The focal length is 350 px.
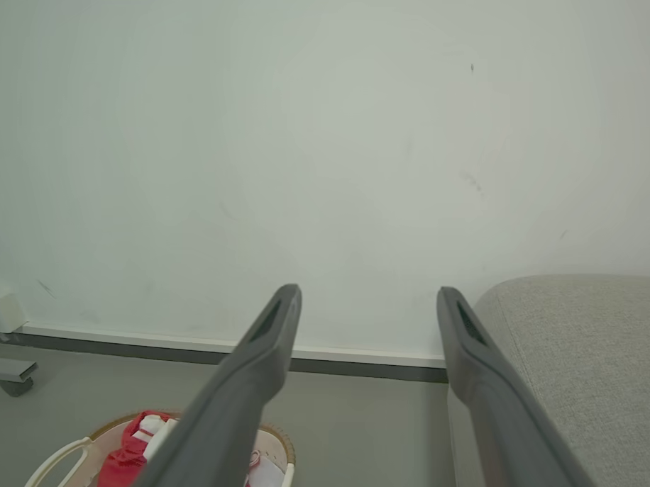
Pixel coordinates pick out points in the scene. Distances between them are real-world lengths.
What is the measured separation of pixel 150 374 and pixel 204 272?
0.30 meters

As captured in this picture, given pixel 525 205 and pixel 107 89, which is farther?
pixel 107 89

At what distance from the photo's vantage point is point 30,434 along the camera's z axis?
677 millimetres

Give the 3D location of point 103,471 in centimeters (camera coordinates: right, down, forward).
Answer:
(-30.5, 31.2, 47.4)

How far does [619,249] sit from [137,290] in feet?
3.12

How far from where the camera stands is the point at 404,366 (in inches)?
27.68

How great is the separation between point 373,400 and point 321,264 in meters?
0.30

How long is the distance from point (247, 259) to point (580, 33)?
25.40 inches

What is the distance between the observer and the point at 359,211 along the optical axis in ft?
1.99

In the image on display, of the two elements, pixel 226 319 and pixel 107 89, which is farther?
pixel 226 319

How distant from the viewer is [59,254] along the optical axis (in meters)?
0.80

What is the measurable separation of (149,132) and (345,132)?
1.108ft

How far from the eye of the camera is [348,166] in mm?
582

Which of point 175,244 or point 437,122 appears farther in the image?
point 175,244

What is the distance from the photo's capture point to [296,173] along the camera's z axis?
0.61 metres

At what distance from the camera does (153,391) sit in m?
0.76

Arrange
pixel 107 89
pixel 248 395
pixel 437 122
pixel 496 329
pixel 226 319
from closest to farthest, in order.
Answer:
pixel 248 395
pixel 496 329
pixel 437 122
pixel 107 89
pixel 226 319

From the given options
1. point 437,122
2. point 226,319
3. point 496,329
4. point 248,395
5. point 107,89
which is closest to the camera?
point 248,395

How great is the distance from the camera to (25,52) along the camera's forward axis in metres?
0.63

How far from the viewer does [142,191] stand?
69.0cm

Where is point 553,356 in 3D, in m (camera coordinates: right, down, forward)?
(0.219, 0.108, 0.298)

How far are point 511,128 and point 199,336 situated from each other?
2.454 feet

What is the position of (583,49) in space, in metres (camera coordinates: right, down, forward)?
(0.352, -0.269, 0.441)
